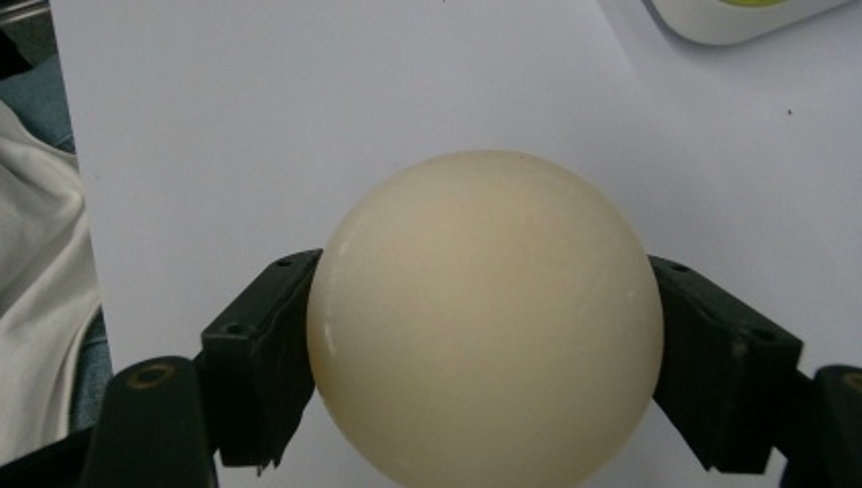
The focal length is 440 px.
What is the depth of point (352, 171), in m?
0.170
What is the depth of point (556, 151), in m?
0.165
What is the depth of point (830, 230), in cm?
15.1
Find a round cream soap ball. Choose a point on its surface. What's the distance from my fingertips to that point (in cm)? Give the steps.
Where the fingertips would meet: pixel (465, 269), depth ≈ 11.2 cm
Round cream soap ball: pixel (486, 306), depth ≈ 7.3 cm
Ahead = object depth - fingertip depth = 7.3 - 11.2 = -3.9 cm
Right of the fingertips ≈ 0.0 cm
Down from the fingertips ≈ 0.4 cm
Straight-line distance = √(ahead² + right² + down²) = √((-3.9)² + 0.0² + 0.4²) = 3.9 cm
